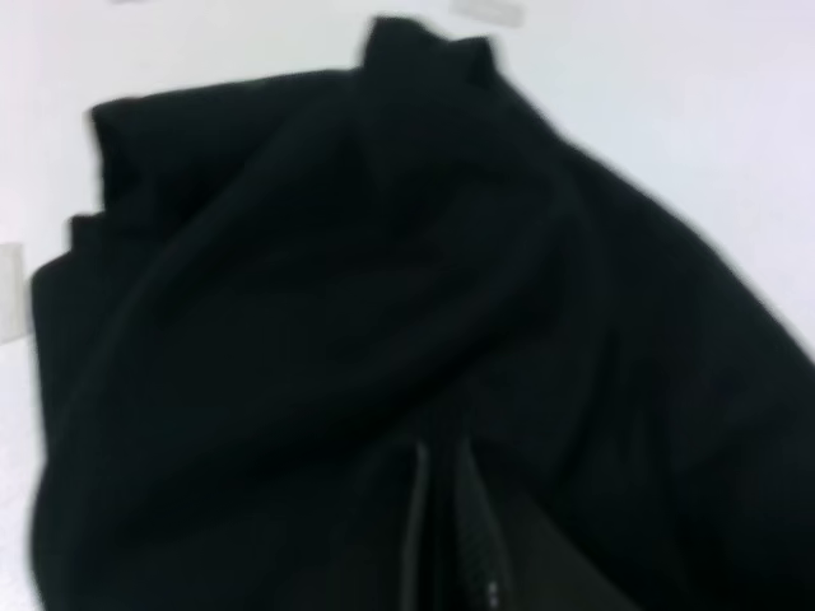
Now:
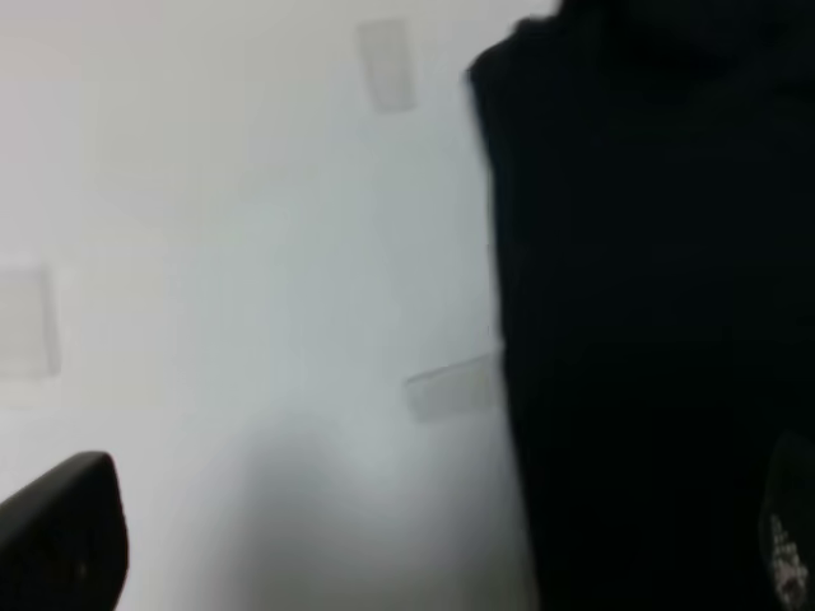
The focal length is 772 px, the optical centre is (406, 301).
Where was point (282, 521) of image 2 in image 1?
out of view
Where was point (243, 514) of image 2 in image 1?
out of view
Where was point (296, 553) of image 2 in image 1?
out of view
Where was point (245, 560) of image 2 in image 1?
out of view
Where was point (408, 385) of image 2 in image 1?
out of view
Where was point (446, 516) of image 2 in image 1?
out of view
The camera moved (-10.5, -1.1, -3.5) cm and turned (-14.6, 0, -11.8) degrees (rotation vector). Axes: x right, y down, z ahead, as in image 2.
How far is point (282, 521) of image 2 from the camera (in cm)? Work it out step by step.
Same point in image 1: out of view, so can't triangulate
Depth ~ 20.5 cm
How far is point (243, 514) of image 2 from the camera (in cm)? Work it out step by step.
Same point in image 1: out of view, so can't triangulate
Depth ~ 20.2 cm
